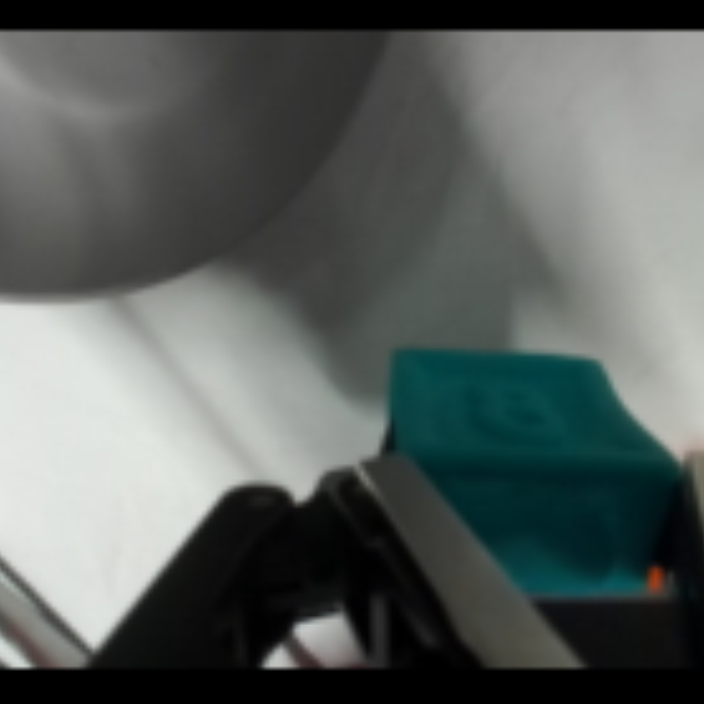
What's nearer the camera in this picture, the grey bowl located at 73,149 or the blue cube located at 524,468? Pretty sure it's the blue cube.
In terms of depth, which comes first from the camera: pixel 468,417 or pixel 265,276? Should be pixel 468,417.
Calculate the distance from the blue cube located at 524,468 to pixel 265,276. Answer in millimeters. Approximately 121 mm.
How far away does pixel 189,255 sit from the point where this was shot (millimeters)? Estimated at 147 mm.
Is pixel 281,301 nearer the camera than pixel 422,534 is? nope
